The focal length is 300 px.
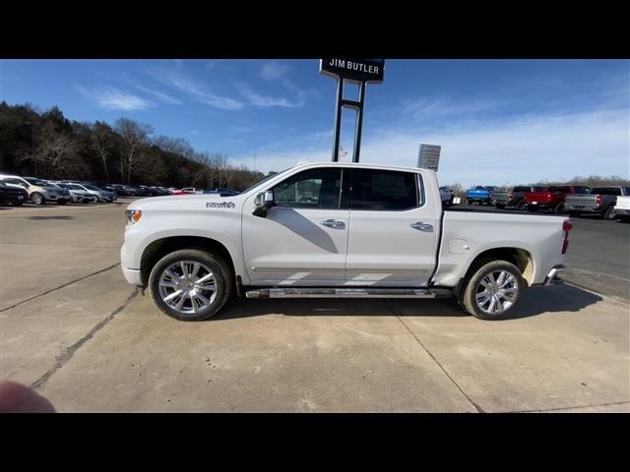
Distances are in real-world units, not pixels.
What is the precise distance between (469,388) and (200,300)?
2942 millimetres

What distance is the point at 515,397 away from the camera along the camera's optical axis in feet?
8.14

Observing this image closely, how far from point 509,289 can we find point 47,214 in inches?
756

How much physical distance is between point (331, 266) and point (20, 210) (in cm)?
2056

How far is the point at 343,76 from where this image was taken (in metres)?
12.4

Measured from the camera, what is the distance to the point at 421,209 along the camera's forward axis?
12.3 feet

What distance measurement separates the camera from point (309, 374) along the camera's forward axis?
2.67m

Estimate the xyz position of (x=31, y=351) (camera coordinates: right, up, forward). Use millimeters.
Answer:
(-2682, -1096, 2859)

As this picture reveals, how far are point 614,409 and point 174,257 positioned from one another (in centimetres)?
436

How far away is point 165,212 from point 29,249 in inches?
233

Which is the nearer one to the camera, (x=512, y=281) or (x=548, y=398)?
(x=548, y=398)

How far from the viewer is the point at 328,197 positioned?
3.76 meters

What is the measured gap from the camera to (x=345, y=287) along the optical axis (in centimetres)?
378

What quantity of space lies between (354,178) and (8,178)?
92.0 ft

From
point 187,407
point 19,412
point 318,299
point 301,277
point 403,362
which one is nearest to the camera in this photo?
point 19,412

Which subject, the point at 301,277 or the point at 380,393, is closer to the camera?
the point at 380,393

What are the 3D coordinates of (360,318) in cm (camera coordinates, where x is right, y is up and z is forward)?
(58, -105, 385)

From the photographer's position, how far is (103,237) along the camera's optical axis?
9070mm

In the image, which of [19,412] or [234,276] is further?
[234,276]

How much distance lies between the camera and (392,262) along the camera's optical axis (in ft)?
12.3

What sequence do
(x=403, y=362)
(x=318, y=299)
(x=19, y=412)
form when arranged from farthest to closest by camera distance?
(x=318, y=299) → (x=403, y=362) → (x=19, y=412)

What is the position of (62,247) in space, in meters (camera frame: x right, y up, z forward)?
(-6.10, -0.27, 7.29)

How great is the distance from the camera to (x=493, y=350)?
3221 millimetres
